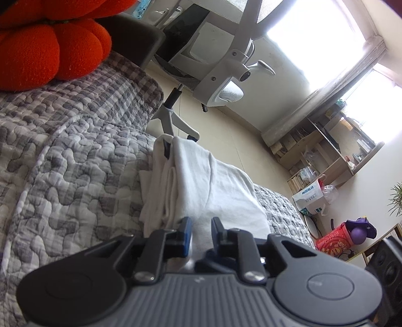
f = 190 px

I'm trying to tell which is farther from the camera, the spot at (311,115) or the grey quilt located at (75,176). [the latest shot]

spot at (311,115)

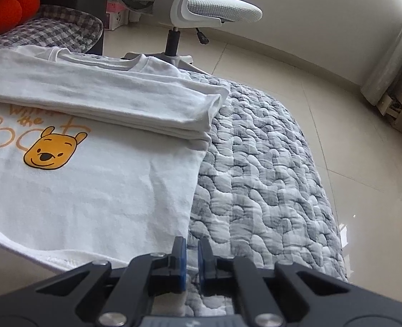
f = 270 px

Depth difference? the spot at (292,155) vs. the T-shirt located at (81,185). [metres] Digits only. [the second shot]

0.11

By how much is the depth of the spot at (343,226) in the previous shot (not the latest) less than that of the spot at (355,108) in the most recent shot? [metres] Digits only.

0.46

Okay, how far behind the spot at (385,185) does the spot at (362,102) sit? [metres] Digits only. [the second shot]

0.82

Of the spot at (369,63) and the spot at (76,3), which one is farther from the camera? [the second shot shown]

spot at (369,63)

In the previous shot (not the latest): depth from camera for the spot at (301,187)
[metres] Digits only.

1.88

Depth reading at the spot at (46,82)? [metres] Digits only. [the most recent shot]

0.28

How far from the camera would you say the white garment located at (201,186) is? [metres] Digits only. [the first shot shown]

0.18

